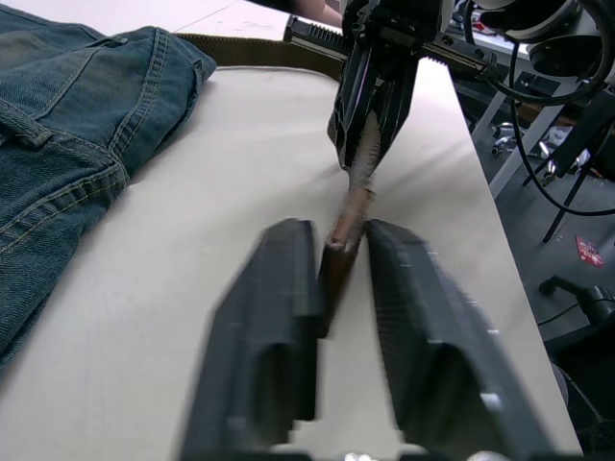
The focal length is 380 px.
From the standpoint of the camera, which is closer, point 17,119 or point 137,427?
point 137,427

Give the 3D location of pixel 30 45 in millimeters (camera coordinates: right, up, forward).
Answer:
(-217, 146, 301)

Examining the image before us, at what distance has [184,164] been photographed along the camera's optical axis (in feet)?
0.82

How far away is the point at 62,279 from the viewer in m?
0.17

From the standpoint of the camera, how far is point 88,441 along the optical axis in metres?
0.13

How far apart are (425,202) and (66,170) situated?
0.22m

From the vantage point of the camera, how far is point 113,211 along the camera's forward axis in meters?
0.21

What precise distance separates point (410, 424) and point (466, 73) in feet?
0.66

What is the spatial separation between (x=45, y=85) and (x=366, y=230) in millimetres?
260

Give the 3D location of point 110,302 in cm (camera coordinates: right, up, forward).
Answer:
(-8.5, -3.2, 16.7)

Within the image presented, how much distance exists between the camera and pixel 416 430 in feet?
0.23

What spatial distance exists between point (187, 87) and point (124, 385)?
23.7cm

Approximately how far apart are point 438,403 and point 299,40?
20.4cm

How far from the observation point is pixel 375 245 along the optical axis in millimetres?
83

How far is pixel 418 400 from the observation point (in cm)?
6.7

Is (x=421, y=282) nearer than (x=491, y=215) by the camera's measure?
Yes

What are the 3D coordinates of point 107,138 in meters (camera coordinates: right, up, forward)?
(-0.117, 0.054, 0.226)

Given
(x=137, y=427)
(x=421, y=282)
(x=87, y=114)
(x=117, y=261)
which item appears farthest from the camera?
(x=87, y=114)

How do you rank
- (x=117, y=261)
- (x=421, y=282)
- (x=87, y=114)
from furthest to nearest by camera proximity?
1. (x=87, y=114)
2. (x=117, y=261)
3. (x=421, y=282)

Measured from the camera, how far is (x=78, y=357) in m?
0.15

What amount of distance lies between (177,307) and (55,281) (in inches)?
2.15

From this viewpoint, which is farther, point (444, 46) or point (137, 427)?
point (444, 46)

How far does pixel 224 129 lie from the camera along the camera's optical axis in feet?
0.96
